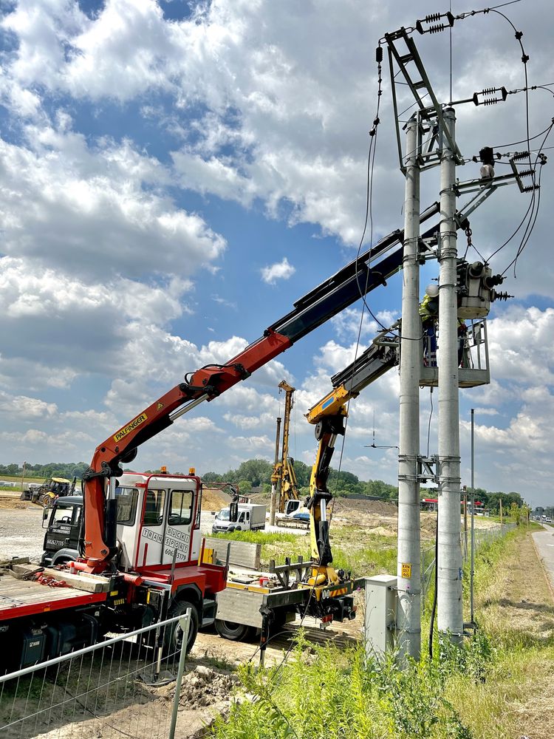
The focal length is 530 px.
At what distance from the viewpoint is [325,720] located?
436 cm

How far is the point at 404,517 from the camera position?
311 inches

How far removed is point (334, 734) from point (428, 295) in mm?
6958

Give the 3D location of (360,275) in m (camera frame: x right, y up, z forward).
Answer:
(1.63, 1.85, 10.33)

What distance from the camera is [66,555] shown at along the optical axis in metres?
9.72

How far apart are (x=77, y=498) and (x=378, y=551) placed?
13380 millimetres

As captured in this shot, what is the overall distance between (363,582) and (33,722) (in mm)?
7800

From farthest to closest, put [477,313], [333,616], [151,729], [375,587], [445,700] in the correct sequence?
1. [333,616]
2. [477,313]
3. [375,587]
4. [151,729]
5. [445,700]

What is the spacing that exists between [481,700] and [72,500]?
9133mm

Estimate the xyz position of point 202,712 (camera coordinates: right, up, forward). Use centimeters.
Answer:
(-96, -441, 678)

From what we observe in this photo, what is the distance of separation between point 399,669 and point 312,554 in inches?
168

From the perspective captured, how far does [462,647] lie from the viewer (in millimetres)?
7602

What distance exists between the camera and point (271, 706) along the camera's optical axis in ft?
14.0

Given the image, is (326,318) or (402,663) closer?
(402,663)

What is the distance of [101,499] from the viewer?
30.1ft

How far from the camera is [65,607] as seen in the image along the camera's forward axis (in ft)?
23.5

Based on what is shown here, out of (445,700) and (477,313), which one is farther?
(477,313)

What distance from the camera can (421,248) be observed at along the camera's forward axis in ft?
30.5

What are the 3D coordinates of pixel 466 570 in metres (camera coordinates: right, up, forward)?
(5.44, -5.78, 15.13)

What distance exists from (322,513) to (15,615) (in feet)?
21.5

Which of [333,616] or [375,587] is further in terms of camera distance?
[333,616]

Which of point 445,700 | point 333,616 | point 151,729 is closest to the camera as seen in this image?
point 445,700

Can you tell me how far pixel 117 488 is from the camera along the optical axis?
9375mm
